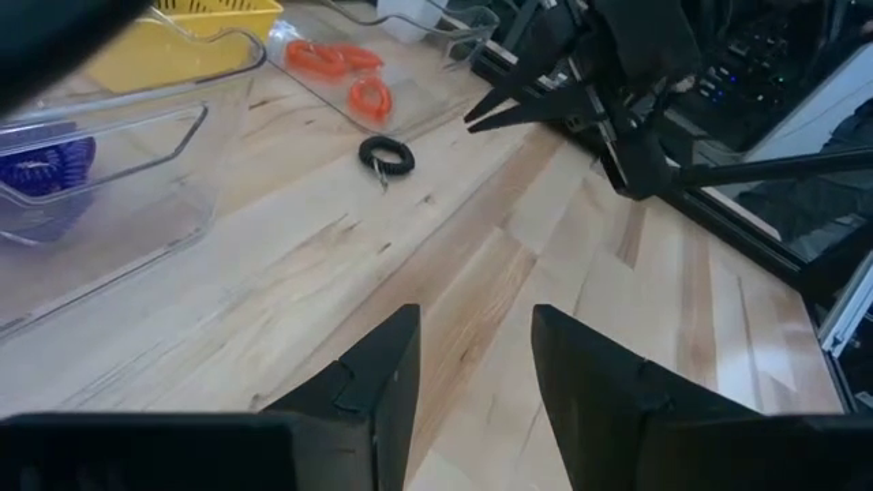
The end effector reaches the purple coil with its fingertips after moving 8.2 inches to the left, 0.7 inches up and 4.8 inches forward.
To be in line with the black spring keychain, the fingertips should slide 2.2 inches to the left.
